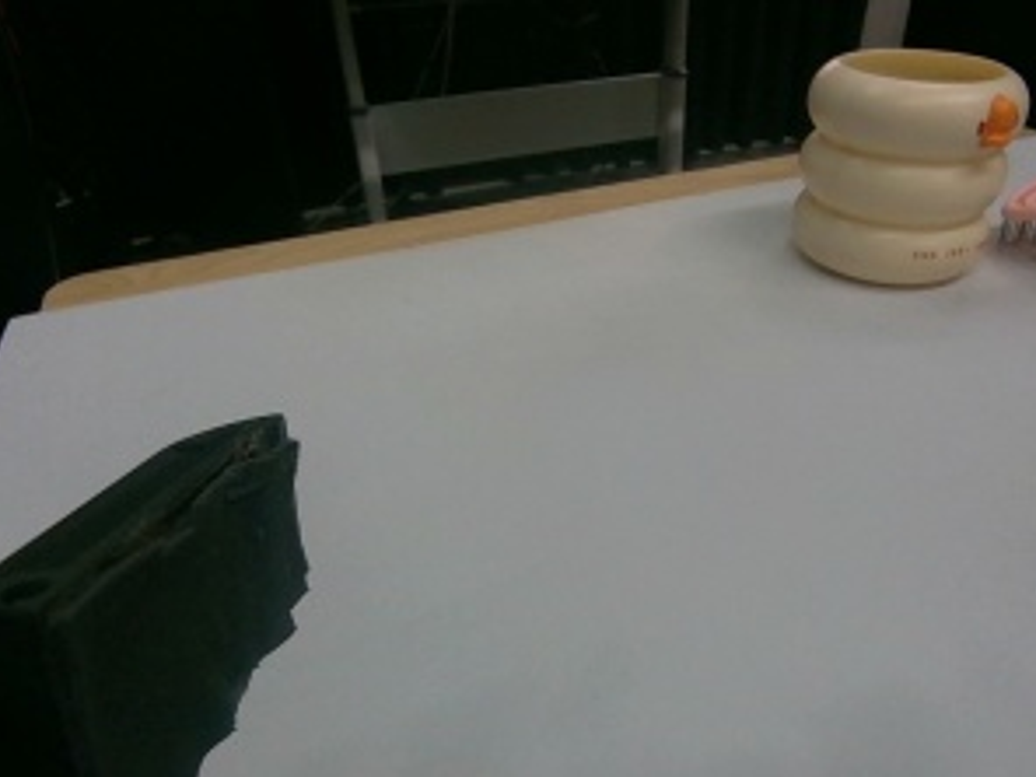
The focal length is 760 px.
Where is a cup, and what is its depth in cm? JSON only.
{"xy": [918, 113], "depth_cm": 34.0}
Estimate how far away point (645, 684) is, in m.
0.204
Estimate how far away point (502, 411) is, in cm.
30.6
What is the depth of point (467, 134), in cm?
172.3
